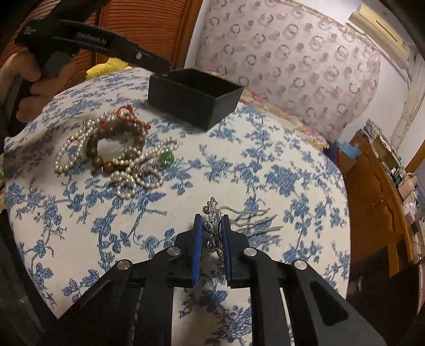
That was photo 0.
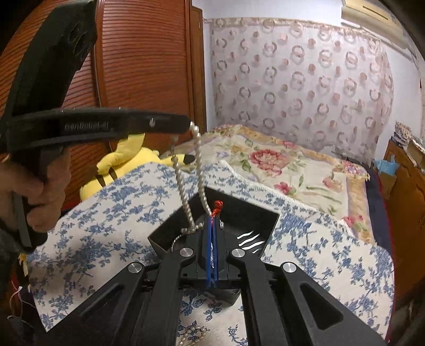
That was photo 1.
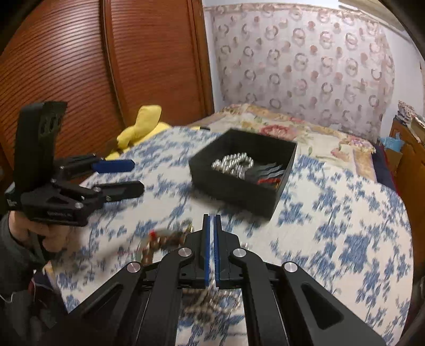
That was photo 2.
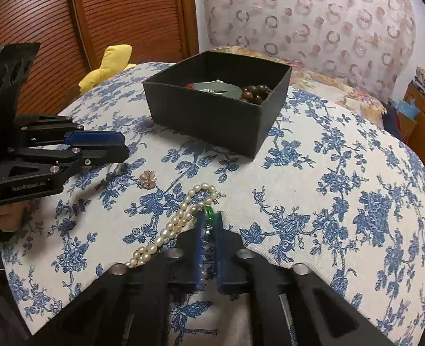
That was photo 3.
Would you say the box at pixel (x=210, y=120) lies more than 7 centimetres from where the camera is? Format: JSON {"estimate": true}
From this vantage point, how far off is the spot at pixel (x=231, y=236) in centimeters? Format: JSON {"estimate_cm": 9.3}
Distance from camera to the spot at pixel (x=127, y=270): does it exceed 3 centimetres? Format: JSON {"estimate": true}
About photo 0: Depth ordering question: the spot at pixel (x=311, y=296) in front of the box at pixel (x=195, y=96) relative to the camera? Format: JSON {"estimate": true}
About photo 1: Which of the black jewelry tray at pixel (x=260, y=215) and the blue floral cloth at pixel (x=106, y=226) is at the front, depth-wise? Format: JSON {"estimate": "black jewelry tray"}
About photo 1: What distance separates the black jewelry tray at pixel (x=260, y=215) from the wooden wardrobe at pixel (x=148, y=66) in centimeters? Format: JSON {"estimate_cm": 101.2}
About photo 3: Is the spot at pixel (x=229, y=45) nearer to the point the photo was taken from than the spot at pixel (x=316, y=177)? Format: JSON {"estimate": false}
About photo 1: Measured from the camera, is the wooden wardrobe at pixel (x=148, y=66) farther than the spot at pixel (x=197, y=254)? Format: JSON {"estimate": true}
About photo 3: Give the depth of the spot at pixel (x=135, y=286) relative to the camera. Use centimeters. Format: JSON {"estimate_cm": 6.2}
